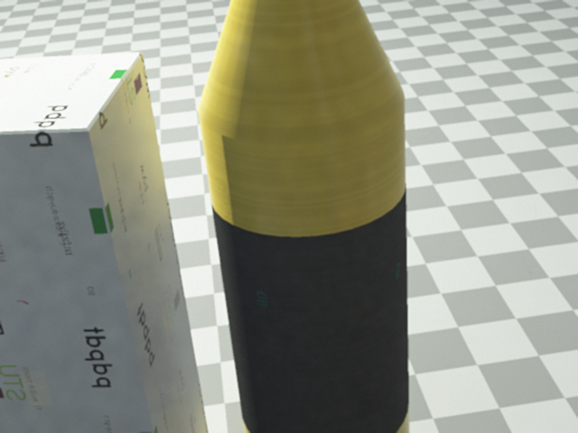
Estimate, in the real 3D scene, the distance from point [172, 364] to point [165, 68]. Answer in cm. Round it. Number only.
62
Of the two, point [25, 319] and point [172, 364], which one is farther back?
point [172, 364]
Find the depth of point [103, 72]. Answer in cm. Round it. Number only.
29
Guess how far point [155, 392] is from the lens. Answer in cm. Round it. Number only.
31
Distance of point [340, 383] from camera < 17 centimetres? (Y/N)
N.
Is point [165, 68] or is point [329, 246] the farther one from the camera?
point [165, 68]
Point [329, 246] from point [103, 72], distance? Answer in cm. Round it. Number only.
10
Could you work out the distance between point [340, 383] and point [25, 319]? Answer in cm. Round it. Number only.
12
